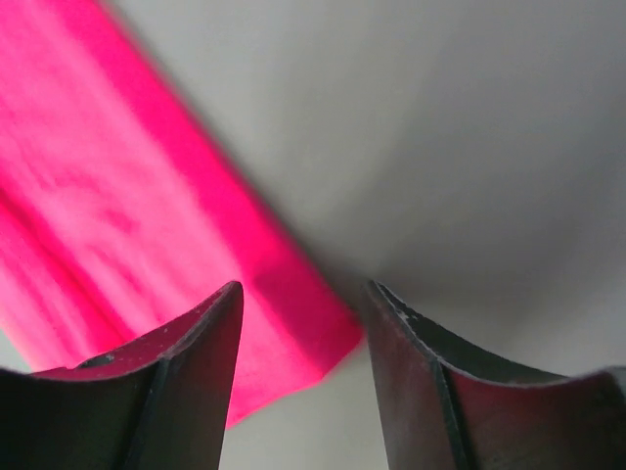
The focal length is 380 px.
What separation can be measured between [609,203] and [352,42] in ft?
0.306

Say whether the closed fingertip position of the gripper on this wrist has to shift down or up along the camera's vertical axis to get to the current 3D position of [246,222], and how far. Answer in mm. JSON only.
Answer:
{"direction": "up", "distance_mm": 27}

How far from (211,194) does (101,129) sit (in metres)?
0.063

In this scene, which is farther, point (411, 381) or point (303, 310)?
point (303, 310)

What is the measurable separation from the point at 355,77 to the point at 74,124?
0.444 ft

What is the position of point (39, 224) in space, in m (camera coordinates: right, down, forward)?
(-0.146, -0.007, 0.202)

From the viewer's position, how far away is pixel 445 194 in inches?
5.08

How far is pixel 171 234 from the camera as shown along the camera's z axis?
0.570 feet

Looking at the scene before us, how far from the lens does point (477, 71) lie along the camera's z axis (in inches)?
4.52

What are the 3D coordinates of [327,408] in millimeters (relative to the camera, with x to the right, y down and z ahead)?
(7, 81, 181)

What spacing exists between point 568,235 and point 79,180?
8.13 inches

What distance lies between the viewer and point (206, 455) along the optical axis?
0.098 meters

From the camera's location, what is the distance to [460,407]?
2.32 inches

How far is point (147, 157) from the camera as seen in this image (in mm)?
167

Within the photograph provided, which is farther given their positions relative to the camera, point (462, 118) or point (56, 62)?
point (56, 62)

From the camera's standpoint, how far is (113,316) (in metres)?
0.199

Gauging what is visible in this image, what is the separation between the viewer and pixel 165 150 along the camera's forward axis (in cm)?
16.4

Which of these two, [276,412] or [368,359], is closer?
[368,359]

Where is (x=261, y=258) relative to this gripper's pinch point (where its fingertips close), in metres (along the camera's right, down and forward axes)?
(-0.018, -0.012, 0.012)

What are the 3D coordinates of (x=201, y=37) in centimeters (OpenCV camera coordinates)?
(-4.4, -7.9, 14.9)

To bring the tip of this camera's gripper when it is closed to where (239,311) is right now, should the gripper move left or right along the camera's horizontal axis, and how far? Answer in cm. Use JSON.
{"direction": "left", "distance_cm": 2.3}

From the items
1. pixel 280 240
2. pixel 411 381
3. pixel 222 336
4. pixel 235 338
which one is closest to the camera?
pixel 411 381

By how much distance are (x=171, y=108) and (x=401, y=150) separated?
9.9 centimetres

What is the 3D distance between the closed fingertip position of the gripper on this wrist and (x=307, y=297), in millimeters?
12

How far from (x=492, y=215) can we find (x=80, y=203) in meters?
0.185

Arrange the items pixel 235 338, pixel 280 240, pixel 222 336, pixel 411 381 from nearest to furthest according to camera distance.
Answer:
pixel 411 381 < pixel 222 336 < pixel 235 338 < pixel 280 240

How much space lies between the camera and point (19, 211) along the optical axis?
0.206 meters
